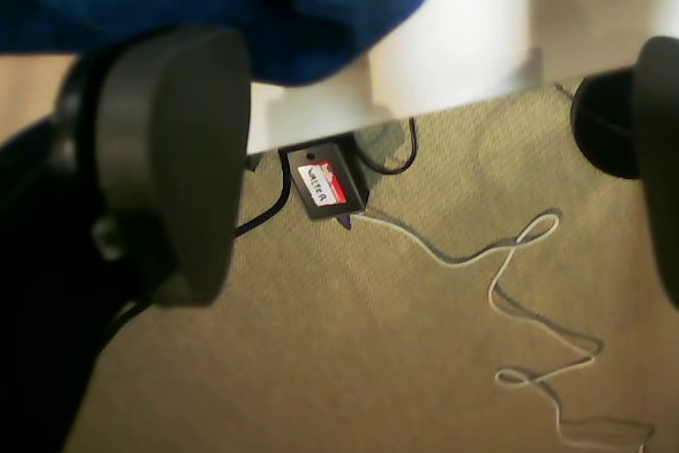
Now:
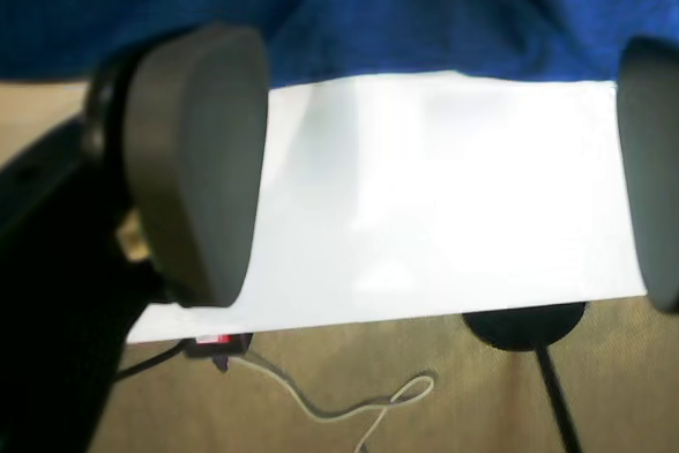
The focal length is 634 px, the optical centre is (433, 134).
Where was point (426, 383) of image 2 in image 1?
[551, 221]
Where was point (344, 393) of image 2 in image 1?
[469, 239]
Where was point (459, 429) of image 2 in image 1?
[590, 262]
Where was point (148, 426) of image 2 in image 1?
[295, 284]
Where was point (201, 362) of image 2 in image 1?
[326, 222]
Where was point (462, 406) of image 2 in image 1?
[591, 239]
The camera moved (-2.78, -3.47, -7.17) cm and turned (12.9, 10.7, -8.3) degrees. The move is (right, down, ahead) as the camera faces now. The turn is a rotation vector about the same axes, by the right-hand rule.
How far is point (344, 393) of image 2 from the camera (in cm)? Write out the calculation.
Same point in image 1: (469, 239)
Lens distortion: small
With the camera's turn undone = (469, 239) rotated by (-12.9, -10.7, 8.3) degrees = (321, 391)
Disparity in x = 321 - 344 = -23 px
Pixels from centre = 321 - 433 = -112 px
Depth = (focal length × move right - pixels from centre × move ahead) / disparity = (634 × (-2.78) - (-112) × (-7.17)) / (-23) = (-1762.52 - 803.04) / (-23) = -2565.56 / (-23) = 111.5 cm
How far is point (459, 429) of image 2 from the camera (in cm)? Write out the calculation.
Same point in image 1: (590, 262)
Lens distortion: small
With the camera's turn undone = (590, 262) rotated by (-12.9, -10.7, 8.3) degrees = (444, 429)
Disparity in x = 444 - 459 = -15 px
Pixels from centre = 444 - 433 = 11 px
Depth = (focal length × move right - pixels from centre × move ahead) / disparity = (634 × (-2.78) - 11 × (-7.17)) / (-15) = (-1762.52 - (-78.87)) / (-15) = -1683.65 / (-15) = 112.2 cm
